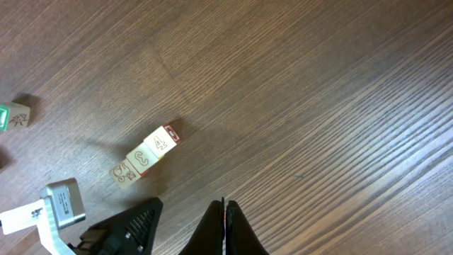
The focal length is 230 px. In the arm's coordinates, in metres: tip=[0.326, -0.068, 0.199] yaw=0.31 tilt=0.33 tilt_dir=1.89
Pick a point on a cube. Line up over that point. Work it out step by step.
Cube: pixel (15, 112)
Where the gripper would land: (225, 138)
Gap right in the picture ≈ -0.266 m
Gap up in the picture ≈ 0.033 m
Picture right, in the arm's axes = (cos(yaw), sin(yaw)) = (cos(0.31), sin(0.31)) = (0.952, 0.305)
Picture up, in the arm's axes = (-sin(yaw), cos(yaw)) = (-0.305, 0.952)
Move = gap right × picture right + gap up × picture up = -0.266 × (0.952, 0.305) + 0.033 × (-0.305, 0.952) = (-0.263, -0.050) m
New position = tip + move = (0.326, -0.068) + (-0.263, -0.050) = (0.063, -0.118) m
Distance to move = √((-0.263)² + (-0.050)²) = 0.268 m
Already lined up (within 0.02 m)? 0.268 ≥ 0.02, so no
